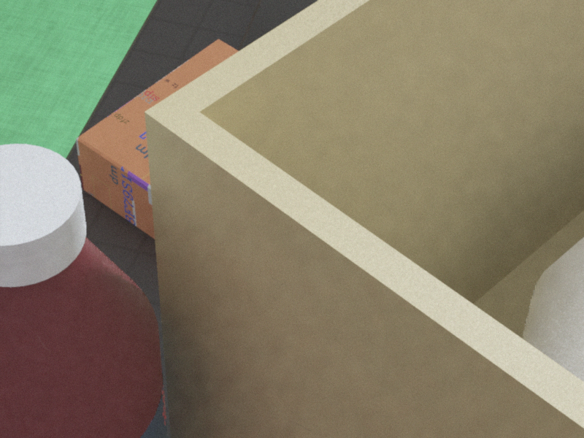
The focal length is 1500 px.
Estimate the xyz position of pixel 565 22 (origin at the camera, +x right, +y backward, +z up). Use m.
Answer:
(0.081, -0.446, 0.058)

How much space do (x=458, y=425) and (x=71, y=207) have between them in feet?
0.30

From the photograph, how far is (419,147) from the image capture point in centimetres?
41.9

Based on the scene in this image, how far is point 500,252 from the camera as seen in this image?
50.5 cm

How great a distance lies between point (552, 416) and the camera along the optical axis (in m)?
0.28

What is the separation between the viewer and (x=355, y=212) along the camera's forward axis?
41.1 centimetres

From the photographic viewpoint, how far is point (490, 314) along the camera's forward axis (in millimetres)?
508

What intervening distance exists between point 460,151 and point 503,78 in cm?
2.5

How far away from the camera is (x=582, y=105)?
1.606 feet

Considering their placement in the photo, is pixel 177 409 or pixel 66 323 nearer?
pixel 66 323

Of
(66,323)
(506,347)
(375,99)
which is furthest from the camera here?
(375,99)

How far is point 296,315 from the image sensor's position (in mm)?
330

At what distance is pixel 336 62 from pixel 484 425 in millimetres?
105

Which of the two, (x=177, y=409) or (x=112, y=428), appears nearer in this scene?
(x=112, y=428)

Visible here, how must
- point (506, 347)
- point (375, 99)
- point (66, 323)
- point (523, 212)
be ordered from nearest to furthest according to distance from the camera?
point (506, 347), point (66, 323), point (375, 99), point (523, 212)

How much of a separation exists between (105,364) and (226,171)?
0.05 m

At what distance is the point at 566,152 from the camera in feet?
1.64

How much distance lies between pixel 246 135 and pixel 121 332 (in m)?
0.05

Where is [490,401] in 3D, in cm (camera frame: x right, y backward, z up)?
(3.8, -29.1, -3.5)

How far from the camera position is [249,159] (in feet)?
1.05

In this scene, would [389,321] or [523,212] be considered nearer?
[389,321]

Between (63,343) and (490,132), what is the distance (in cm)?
17.0

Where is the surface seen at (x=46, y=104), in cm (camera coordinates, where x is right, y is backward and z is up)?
(-30.3, -185.3, 14.2)
